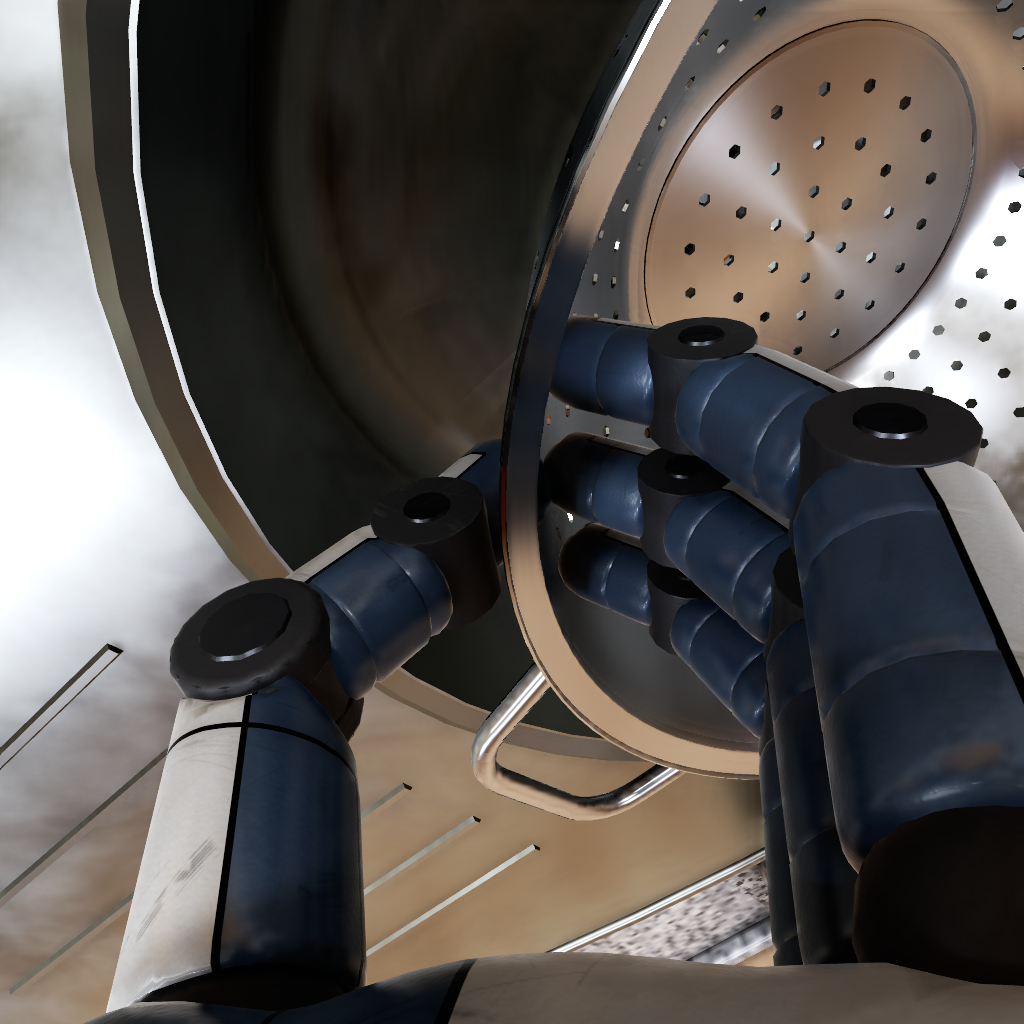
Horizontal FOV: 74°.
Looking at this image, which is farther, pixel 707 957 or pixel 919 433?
pixel 707 957

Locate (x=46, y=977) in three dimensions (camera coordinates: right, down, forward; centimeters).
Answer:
(-20.7, 20.7, 29.9)

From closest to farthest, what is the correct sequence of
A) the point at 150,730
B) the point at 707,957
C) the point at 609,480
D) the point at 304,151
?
the point at 609,480
the point at 150,730
the point at 304,151
the point at 707,957

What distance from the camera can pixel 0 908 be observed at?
0.27 meters

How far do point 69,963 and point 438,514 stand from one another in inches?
12.90

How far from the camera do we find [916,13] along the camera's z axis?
0.17 metres

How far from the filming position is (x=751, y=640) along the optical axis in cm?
11.1

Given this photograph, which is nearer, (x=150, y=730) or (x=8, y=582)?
(x=8, y=582)

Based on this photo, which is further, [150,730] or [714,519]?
[150,730]

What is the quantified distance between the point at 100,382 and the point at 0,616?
0.08 metres

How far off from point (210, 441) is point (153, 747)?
12.3 cm

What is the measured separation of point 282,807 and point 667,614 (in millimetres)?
78

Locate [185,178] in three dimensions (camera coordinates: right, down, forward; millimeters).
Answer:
(-81, -83, 168)

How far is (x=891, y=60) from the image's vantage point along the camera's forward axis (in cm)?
17.7

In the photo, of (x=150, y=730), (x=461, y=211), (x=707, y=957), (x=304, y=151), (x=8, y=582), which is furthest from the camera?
(x=707, y=957)

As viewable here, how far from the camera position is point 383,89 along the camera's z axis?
0.26 m

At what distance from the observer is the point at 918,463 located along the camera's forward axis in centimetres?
6.7

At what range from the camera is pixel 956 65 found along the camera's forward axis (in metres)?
0.18

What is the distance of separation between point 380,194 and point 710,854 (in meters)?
0.35

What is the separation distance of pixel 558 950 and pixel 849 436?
0.38 m

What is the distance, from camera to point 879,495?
64mm

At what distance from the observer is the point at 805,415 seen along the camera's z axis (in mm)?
77

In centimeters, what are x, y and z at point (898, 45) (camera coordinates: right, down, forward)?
(10.1, -12.2, 17.5)
